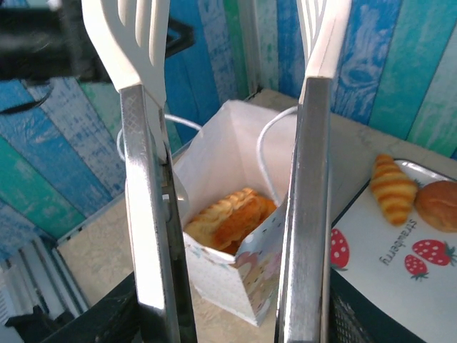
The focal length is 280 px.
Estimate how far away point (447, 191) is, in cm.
48.4
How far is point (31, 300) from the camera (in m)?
0.54
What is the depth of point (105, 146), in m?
0.65
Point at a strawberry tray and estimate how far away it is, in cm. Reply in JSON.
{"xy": [372, 286], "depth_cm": 45.1}
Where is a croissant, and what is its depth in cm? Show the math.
Location: (391, 186)
Endpoints: (373, 172), (410, 210)
Apparent span = √((410 - 373)² + (210 - 172)²) = 53 px
Actual span ≈ 9.4 cm
Distance = focal length · actual span / apparent span = 280 · 9.4 / 53 = 49.7 cm
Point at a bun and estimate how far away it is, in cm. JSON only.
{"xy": [438, 204], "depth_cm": 47.8}
